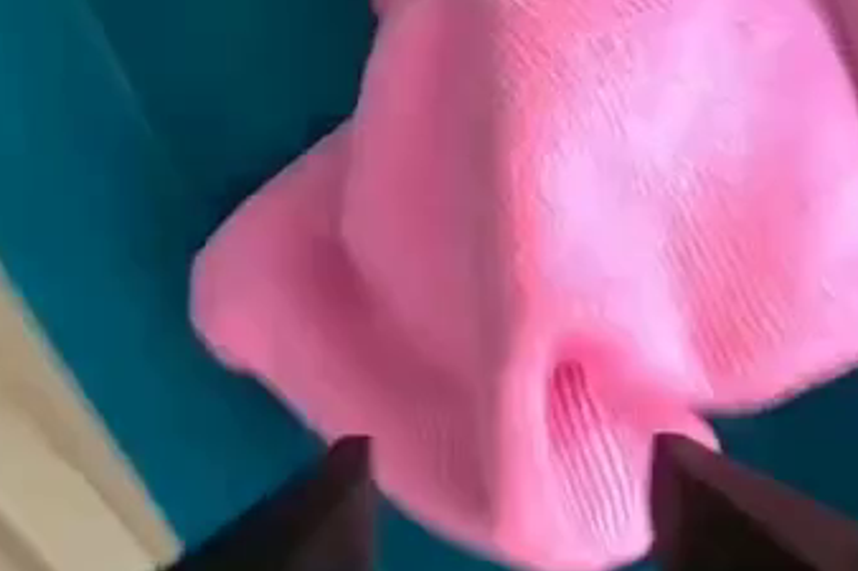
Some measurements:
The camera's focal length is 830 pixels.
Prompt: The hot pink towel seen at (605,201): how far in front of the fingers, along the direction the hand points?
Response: About 1.4 in.

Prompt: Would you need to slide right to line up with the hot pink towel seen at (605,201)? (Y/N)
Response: Y.

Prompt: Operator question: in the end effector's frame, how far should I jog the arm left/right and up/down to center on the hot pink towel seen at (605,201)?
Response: Right: 0.6 in; up: 1.1 in.

